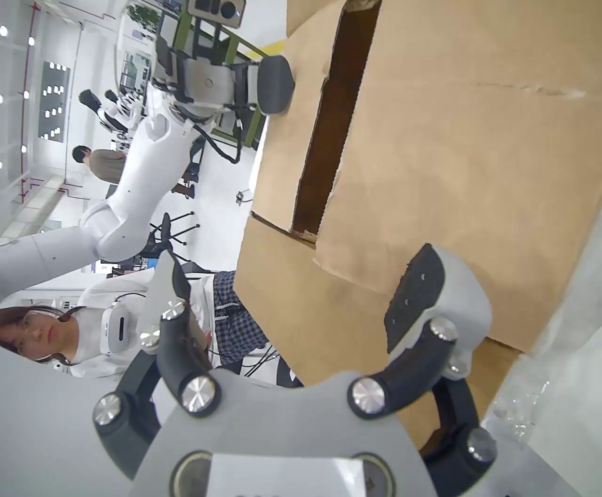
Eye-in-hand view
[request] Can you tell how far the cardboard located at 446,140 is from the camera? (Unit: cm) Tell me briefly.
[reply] Along the camera's viewing axis, the cardboard located at 446,140 is 12.6 cm out.
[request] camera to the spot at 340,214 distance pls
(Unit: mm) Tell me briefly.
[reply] The z-distance from the camera to the spot at 340,214 is 185 mm.
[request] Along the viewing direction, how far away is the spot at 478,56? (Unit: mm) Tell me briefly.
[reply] Along the camera's viewing axis, the spot at 478,56 is 113 mm out.
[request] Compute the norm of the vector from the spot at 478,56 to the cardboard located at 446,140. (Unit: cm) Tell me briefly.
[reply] The straight-line distance between the spot at 478,56 and the cardboard located at 446,140 is 4.9 cm.
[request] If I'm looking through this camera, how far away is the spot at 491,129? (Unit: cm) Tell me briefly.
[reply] In camera coordinates, the spot at 491,129 has a depth of 10.9 cm.
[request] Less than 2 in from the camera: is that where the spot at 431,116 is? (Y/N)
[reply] N
